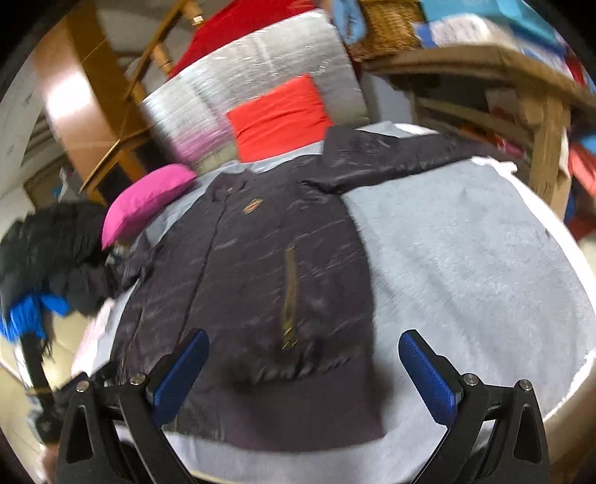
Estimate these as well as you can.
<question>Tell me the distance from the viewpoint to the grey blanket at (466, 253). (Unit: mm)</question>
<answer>223 mm</answer>
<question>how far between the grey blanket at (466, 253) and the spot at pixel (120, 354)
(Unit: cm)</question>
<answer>58.2 cm</answer>
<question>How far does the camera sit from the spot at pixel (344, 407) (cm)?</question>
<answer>16.7 cm</answer>
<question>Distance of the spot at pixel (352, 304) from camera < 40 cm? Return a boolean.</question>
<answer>true</answer>
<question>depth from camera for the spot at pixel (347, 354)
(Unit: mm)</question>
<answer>186 mm</answer>
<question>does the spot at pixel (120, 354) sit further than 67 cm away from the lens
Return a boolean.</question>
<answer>false</answer>
